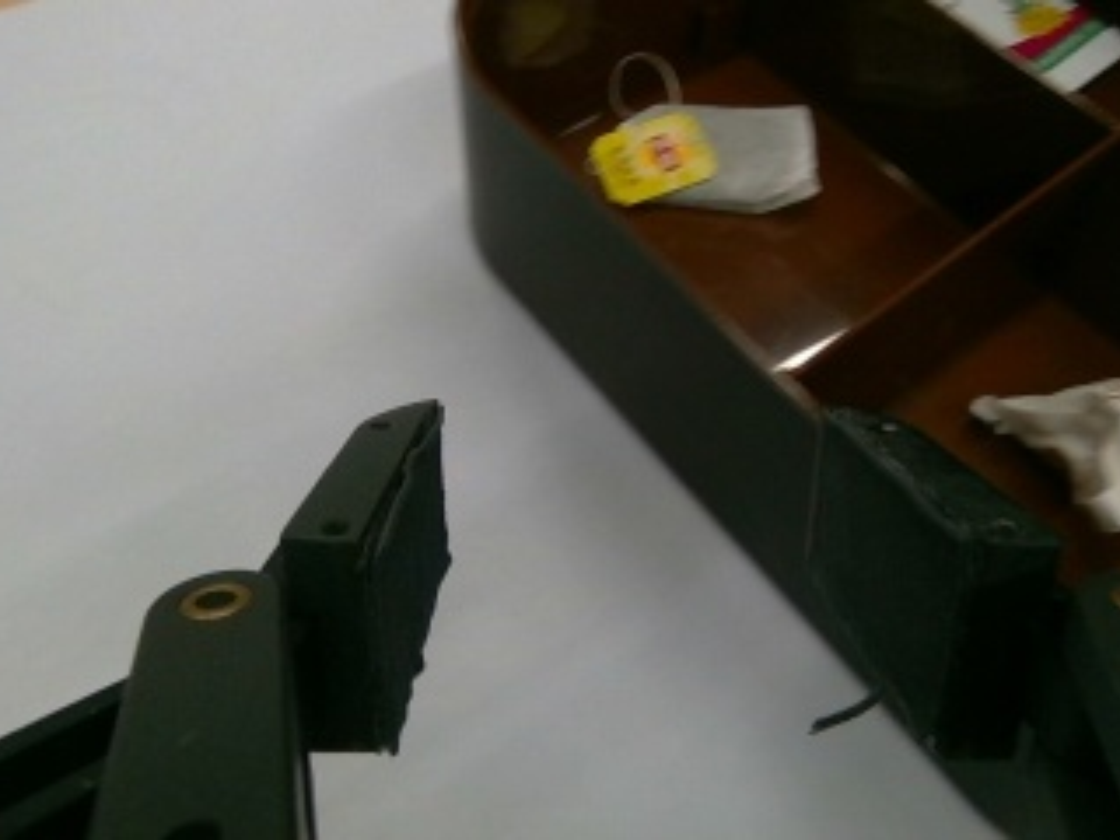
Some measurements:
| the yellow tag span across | 1.3 inches |
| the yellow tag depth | 8.8 inches |
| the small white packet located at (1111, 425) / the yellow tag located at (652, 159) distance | 5.3 inches |
